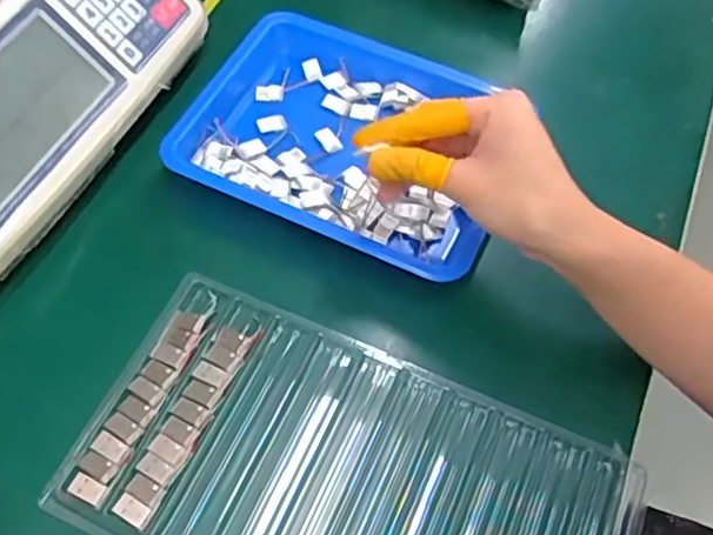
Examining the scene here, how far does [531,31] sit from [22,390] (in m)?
0.474

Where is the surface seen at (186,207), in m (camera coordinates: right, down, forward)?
(-0.112, -0.038, 0.461)

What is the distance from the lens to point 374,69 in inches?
21.52

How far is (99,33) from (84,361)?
0.221 m

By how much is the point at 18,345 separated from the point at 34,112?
0.149m

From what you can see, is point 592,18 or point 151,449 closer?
point 151,449

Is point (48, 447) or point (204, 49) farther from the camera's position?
point (204, 49)

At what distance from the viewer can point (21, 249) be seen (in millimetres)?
413

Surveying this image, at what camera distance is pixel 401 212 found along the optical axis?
18.74 inches

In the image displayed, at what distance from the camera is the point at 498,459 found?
0.397 meters

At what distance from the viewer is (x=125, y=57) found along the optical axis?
486 millimetres

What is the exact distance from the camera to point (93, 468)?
1.188ft

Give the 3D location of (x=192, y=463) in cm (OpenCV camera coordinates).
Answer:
(-9.0, 10.8, 37.2)

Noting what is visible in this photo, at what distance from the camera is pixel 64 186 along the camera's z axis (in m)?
0.436

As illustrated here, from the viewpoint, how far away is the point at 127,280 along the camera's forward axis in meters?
0.443

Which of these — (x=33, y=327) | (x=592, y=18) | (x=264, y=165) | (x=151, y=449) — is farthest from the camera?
(x=592, y=18)

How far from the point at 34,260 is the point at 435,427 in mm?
265

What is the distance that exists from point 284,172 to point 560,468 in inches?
10.17

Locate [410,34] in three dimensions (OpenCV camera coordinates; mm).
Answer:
(44, -197, 639)

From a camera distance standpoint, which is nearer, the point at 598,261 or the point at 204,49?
the point at 598,261

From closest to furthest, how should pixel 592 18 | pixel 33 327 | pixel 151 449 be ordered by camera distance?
pixel 151 449 → pixel 33 327 → pixel 592 18

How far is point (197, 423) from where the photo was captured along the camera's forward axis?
383 mm

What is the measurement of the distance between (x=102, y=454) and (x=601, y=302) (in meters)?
0.284
